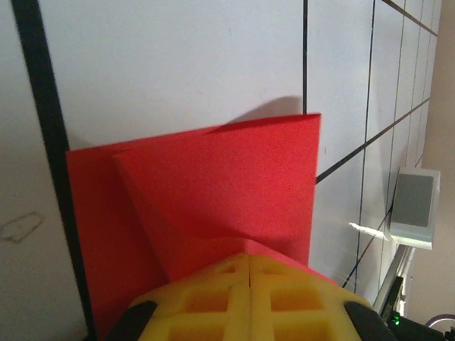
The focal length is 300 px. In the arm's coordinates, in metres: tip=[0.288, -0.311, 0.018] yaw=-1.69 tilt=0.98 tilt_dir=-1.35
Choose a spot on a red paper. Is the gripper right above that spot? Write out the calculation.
Red paper: pixel (228, 174)
Going straight down, the gripper lands at: (225, 262)
Gap right in the picture ≈ -0.006 m
Gap up in the picture ≈ 0.031 m
Picture right, in the arm's axes = (cos(yaw), sin(yaw)) = (cos(-1.69), sin(-1.69)) = (-0.119, -0.993)
Picture up, in the arm's axes = (-sin(yaw), cos(yaw)) = (0.993, -0.119)
Move = gap right × picture right + gap up × picture up = -0.006 × (-0.119, -0.993) + 0.031 × (0.993, -0.119) = (0.031, 0.002) m
New position = tip + move = (0.288, -0.311) + (0.031, 0.002) = (0.319, -0.309) m
Length of the move = √(0.031² + 0.002²) = 0.031 m
Lined up (within 0.02 m)? 0.031 ≥ 0.02, so no
